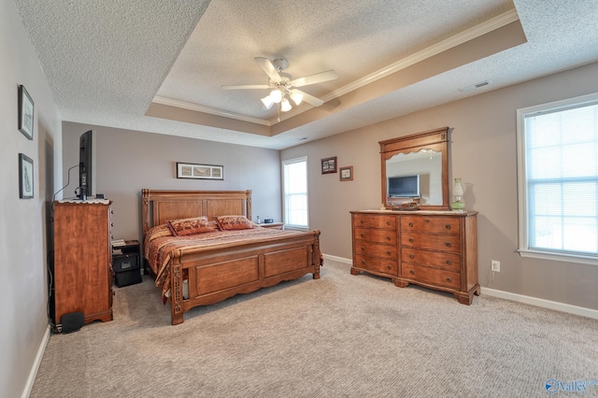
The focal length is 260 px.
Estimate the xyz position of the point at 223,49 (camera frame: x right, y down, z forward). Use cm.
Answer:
(-76, -150, 261)

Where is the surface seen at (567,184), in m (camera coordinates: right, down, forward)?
(2.75, -0.15, 2.67)

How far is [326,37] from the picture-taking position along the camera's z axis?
247cm

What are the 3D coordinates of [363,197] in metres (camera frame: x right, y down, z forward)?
(1.13, -0.02, 4.53)

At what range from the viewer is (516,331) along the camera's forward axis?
231 cm

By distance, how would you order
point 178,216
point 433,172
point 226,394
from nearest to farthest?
point 226,394 → point 433,172 → point 178,216

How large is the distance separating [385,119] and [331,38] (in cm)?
195

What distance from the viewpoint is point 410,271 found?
3.40 m

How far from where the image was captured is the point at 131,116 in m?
3.72

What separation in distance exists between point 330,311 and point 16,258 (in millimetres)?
2493

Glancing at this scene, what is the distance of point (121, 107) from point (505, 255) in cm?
508

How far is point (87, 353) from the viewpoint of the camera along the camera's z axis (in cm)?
209

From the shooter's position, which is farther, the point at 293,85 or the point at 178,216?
the point at 178,216

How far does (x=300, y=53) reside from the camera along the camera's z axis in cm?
272

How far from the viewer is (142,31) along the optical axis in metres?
1.93

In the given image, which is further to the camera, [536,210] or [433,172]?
[433,172]

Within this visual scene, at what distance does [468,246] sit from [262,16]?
3.14 m

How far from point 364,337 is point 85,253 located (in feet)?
8.98

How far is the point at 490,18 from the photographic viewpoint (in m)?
2.25

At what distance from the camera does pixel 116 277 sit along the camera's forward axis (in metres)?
3.72

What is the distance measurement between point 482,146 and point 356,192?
6.52 feet

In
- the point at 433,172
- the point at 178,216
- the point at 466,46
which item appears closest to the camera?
the point at 466,46

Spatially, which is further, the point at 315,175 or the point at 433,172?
the point at 315,175
